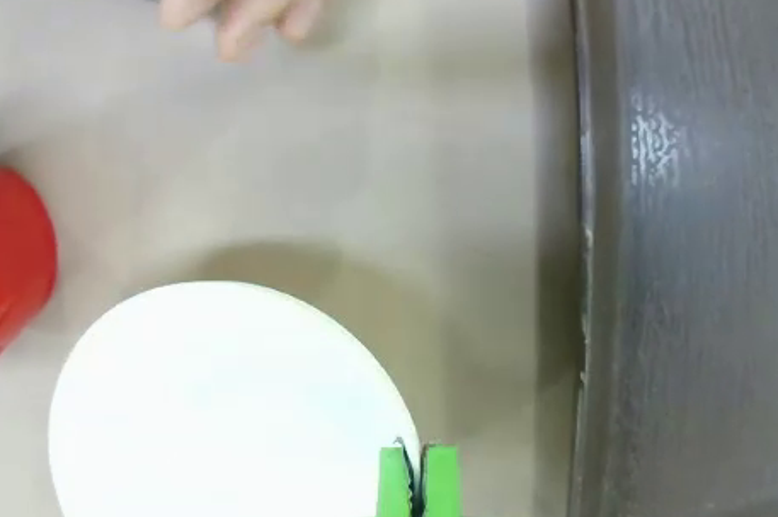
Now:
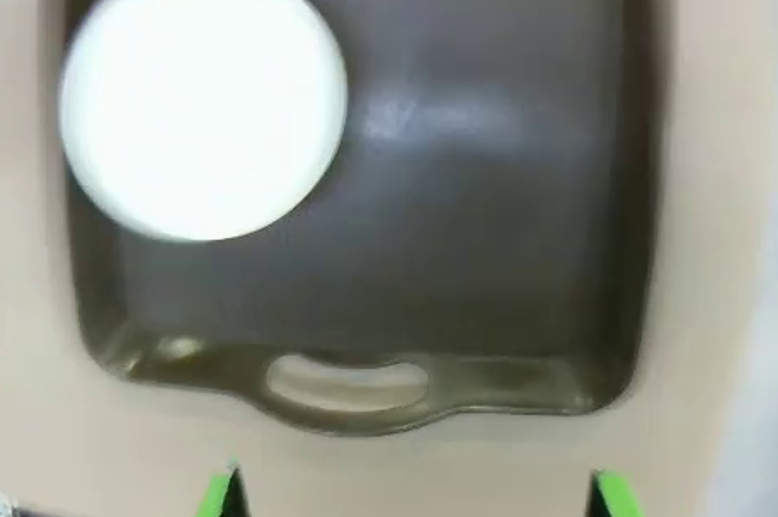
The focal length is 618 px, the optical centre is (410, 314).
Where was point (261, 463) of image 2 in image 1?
out of view
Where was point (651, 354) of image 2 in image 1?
out of view
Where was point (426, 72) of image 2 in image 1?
out of view
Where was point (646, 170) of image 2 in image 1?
out of view
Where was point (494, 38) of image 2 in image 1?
out of view
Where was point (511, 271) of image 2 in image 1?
out of view
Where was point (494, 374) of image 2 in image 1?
out of view
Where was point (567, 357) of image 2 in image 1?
out of view
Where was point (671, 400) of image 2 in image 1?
out of view
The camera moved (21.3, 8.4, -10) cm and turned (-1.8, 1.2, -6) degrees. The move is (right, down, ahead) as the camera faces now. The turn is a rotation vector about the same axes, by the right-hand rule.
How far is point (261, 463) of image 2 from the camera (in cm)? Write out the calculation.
Same point in image 1: out of view, so can't triangulate
Depth ~ 34.9 cm
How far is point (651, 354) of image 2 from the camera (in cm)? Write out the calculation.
Same point in image 1: out of view, so can't triangulate
Depth ~ 31.0 cm
